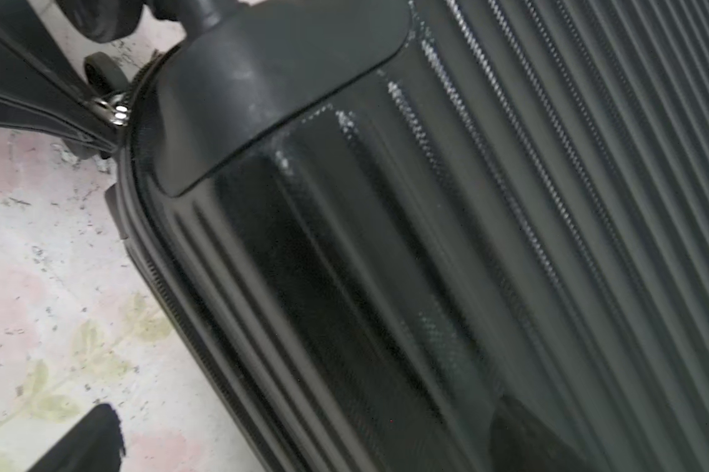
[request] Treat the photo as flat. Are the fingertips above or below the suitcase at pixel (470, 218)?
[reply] below
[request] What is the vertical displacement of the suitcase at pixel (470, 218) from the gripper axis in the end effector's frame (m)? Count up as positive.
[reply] 0.028
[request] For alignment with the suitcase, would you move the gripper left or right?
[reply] right
